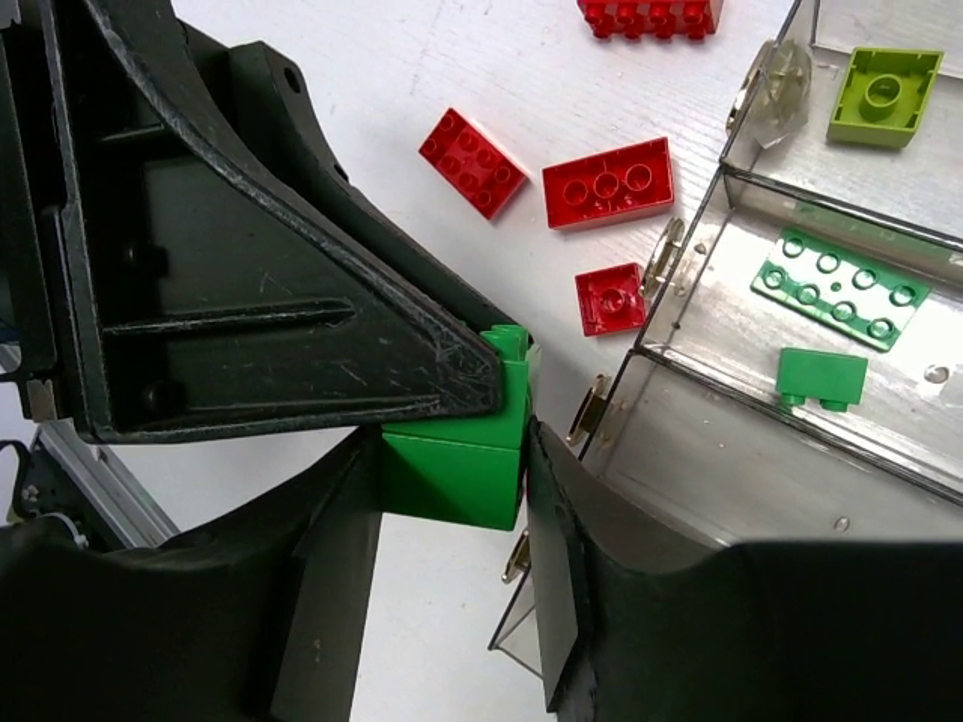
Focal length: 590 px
camera range to the yellow-green lego (centimetres) = 24.5
grip width for the green brick (centimetres) = 2.0
the green brick camera depth (centimetres) = 24.3
the green plate depth value (centimetres) = 25.9
